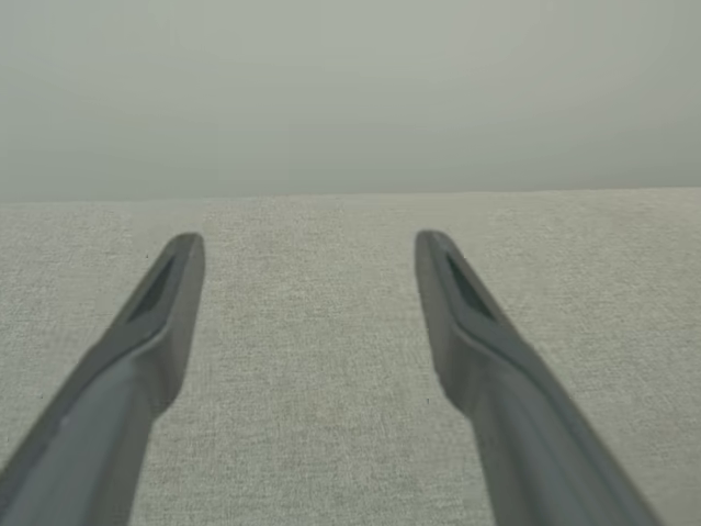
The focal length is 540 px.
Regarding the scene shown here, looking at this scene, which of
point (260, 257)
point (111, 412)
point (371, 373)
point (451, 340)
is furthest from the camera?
point (260, 257)

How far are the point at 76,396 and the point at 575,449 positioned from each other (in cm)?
6.1

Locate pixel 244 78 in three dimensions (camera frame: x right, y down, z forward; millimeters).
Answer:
(-121, -211, 582)

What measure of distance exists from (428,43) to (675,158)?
0.393 meters

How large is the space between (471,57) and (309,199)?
0.304 meters

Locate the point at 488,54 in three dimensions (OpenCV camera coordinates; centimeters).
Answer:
(15.8, -24.0, 61.3)

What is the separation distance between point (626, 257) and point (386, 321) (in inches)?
7.70

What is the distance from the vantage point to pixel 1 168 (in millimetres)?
604

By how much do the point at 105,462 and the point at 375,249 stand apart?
1.034ft

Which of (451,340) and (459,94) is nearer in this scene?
(451,340)

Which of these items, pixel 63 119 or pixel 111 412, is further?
pixel 63 119

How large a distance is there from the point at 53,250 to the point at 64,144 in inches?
12.85

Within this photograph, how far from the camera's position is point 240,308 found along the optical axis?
12.12 inches

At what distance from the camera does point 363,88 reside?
24.12 inches

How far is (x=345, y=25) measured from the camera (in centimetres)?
56.3

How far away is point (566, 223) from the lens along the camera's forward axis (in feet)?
1.429

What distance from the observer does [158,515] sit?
0.696ft

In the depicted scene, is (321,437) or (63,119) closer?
(321,437)

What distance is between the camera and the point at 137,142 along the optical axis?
1.999 feet

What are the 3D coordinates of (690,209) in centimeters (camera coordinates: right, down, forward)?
(29.3, -4.8, 49.0)

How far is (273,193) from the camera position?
0.682m

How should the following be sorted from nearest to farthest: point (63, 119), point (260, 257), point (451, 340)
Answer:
point (451, 340) → point (260, 257) → point (63, 119)

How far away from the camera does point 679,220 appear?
18.30 inches
